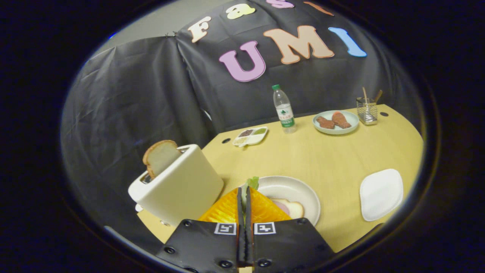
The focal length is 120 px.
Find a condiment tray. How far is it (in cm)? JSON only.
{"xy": [250, 137], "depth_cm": 62.0}
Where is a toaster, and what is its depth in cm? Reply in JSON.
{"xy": [182, 186], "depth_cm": 21.5}
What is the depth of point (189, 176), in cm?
23.9
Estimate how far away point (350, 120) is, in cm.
39.1
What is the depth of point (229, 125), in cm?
107.1
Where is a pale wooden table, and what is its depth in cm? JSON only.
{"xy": [341, 159], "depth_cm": 27.3}
